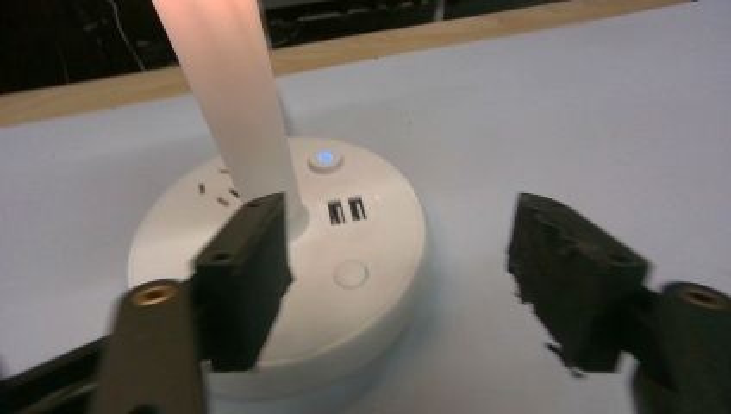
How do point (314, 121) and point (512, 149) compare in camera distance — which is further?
point (314, 121)

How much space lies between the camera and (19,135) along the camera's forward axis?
25.0 centimetres

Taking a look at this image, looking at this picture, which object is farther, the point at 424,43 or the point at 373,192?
the point at 424,43

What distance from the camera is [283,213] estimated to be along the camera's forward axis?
9.7 centimetres

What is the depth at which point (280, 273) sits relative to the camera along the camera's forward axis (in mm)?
91

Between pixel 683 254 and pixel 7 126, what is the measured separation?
0.408 meters

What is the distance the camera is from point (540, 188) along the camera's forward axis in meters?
0.198

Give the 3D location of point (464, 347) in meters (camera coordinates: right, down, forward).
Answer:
(0.037, 0.053, 0.141)

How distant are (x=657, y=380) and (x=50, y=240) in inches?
9.39

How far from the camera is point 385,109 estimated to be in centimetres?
25.4

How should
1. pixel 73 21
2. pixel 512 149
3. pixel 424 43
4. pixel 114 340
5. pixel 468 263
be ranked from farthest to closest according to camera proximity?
pixel 73 21 → pixel 424 43 → pixel 512 149 → pixel 468 263 → pixel 114 340

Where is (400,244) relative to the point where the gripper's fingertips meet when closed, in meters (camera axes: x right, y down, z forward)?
(0.004, 0.006, 0.026)

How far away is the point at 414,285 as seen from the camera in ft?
0.435

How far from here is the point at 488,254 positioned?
0.170 meters

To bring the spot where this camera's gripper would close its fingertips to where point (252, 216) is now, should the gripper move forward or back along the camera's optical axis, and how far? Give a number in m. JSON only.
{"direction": "back", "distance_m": 0.025}

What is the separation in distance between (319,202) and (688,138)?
226 mm

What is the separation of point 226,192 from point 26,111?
239mm

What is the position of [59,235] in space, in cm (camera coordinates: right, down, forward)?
(-15.4, 1.4, 18.7)

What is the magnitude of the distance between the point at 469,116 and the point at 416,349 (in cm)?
16.2

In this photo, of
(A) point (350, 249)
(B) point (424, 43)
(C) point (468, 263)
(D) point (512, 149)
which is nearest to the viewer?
(A) point (350, 249)

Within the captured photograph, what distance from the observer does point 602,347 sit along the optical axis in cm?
7.1

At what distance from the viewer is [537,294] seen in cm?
8.7

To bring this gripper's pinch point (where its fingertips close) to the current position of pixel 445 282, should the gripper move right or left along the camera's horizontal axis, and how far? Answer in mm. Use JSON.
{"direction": "right", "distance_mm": 25}

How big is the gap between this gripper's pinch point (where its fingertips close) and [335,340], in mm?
39

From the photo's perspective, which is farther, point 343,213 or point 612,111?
point 612,111

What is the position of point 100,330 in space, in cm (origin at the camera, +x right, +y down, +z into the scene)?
(-10.8, 5.0, 15.1)

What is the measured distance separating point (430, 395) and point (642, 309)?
8.4 centimetres
